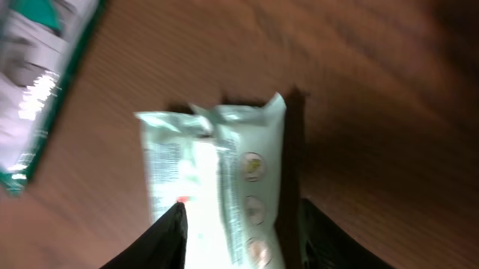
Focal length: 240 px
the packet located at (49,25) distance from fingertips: 17.9 centimeters
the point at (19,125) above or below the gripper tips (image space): above
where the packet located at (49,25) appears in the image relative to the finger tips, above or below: above
